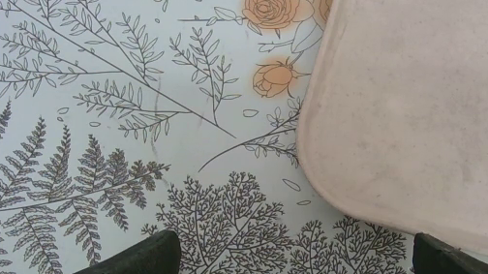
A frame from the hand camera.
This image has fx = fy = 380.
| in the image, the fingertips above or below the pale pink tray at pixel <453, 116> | below |
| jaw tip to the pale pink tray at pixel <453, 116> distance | 0.09 m |
